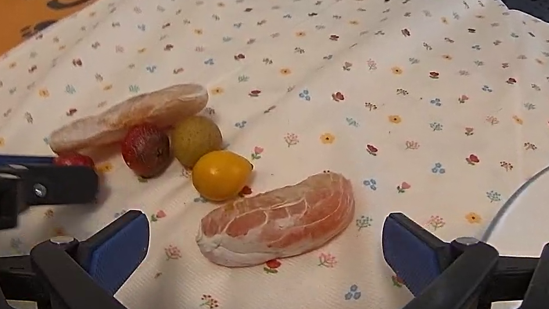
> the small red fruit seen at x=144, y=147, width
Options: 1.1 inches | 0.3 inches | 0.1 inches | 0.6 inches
1.1 inches
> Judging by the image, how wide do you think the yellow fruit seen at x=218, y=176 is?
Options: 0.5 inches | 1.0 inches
1.0 inches
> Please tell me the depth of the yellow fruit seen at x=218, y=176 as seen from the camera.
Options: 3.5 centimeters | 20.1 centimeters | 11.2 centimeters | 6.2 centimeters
20.1 centimeters
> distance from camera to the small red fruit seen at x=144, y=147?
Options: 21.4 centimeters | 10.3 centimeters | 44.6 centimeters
21.4 centimeters
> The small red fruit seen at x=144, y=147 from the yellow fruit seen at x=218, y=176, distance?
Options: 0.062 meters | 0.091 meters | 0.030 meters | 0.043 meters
0.043 meters
